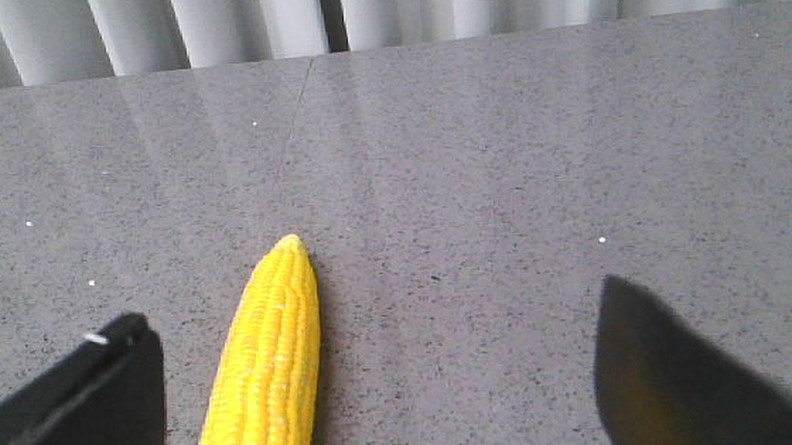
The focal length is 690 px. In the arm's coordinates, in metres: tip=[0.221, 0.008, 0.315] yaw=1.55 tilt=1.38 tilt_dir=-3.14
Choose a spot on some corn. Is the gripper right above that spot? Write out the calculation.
Corn: pixel (269, 382)
Where the gripper would land: below the picture
Offset right in the picture ≈ -0.077 m
Offset up in the picture ≈ 0.137 m
Picture right, in the arm's axes = (cos(yaw), sin(yaw)) = (cos(1.55), sin(1.55)) = (0.021, 1.000)
Picture up, in the arm's axes = (-sin(yaw), cos(yaw)) = (-1.000, 0.021)
Move = offset right × picture right + offset up × picture up = -0.077 × (0.021, 1.000) + 0.137 × (-1.000, 0.021) = (-0.139, -0.074) m
New position = tip + move = (0.221, 0.008) + (-0.139, -0.074) = (0.082, -0.066) m
Distance to move = √((-0.139)² + (-0.074)²) = 0.157 m
Lined up (within 0.02 m)? 0.157 ≥ 0.02, so no
